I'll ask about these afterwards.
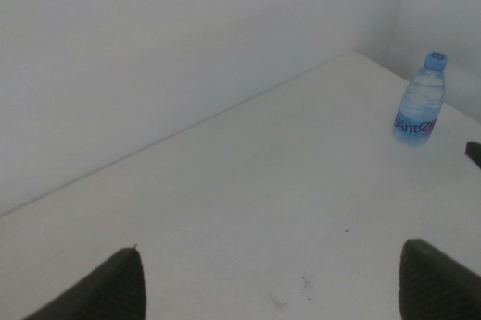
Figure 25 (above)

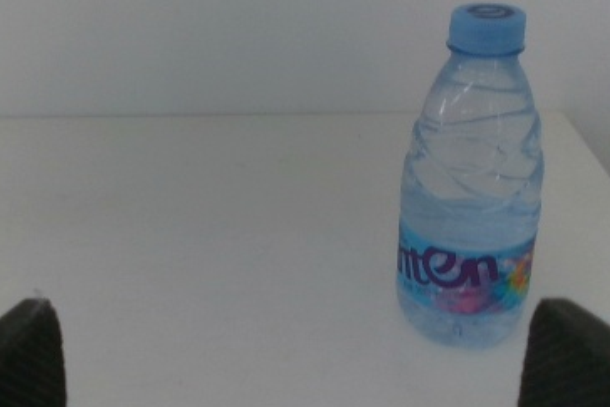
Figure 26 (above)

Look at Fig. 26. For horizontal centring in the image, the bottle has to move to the left.
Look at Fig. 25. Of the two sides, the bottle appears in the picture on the right.
